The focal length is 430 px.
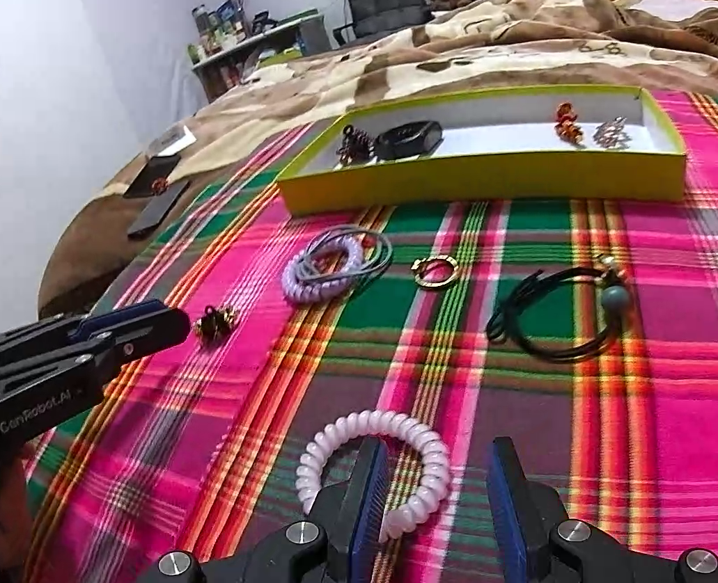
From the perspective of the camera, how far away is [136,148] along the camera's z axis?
71.94 inches

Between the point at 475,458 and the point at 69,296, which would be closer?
the point at 475,458

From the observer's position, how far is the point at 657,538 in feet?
0.29

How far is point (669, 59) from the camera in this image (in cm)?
64.3

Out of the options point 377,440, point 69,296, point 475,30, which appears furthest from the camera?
point 475,30

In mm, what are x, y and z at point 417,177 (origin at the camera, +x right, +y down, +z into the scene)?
(36, -74, 268)

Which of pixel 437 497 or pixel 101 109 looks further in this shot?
pixel 101 109

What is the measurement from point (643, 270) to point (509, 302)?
0.232 feet

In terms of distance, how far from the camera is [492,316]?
0.18m

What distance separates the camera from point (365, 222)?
11.18 inches

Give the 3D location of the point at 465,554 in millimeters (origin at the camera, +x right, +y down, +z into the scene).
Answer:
(30, 81, 111)

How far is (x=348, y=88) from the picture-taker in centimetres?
86.0

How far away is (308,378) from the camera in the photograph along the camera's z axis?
7.58 inches

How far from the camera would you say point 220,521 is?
149 mm

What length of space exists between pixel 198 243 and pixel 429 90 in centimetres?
54.0

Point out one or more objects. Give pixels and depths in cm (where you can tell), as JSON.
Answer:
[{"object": "grey cord", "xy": [329, 268]}, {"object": "gold ring", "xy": [434, 273]}, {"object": "bead", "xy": [566, 314], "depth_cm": 17.0}, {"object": "pale pink coil band", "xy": [436, 470]}, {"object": "yellow-rimmed tray", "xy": [485, 189], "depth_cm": 25.5}]

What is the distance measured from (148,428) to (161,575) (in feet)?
0.54

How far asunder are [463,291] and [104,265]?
0.68 metres
